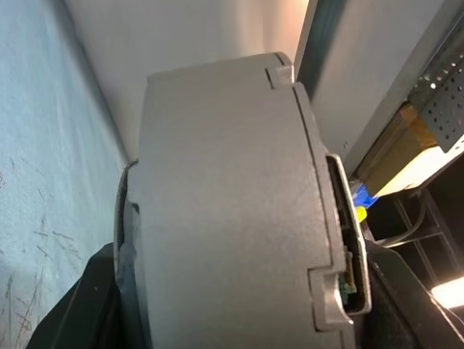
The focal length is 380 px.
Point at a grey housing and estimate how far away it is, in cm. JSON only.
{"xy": [230, 246], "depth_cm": 6.3}
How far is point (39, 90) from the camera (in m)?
0.32
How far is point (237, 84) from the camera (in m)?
0.08
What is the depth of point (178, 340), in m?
0.06
